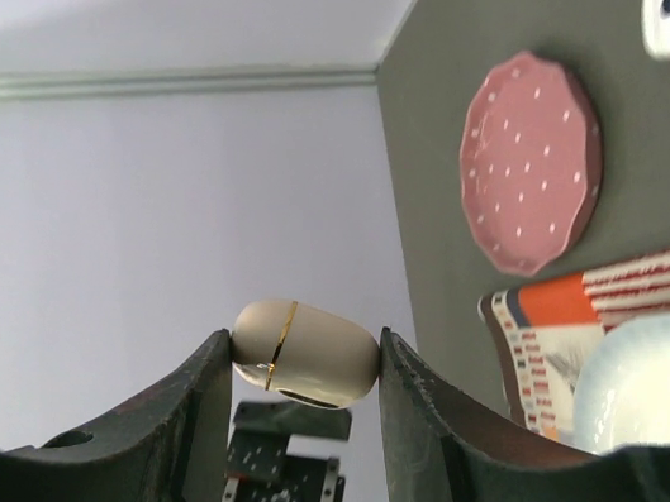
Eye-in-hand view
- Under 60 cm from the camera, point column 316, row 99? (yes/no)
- No
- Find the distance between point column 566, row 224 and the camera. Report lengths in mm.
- Somewhere near 419 mm.
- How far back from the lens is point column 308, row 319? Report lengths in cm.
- The camera is 14 cm from point column 308, row 319.
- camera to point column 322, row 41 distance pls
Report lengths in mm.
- The depth is 800 mm.
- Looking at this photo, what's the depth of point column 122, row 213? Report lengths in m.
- Roughly 0.79 m.
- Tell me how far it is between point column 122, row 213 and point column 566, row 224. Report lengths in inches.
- About 26 in apart.
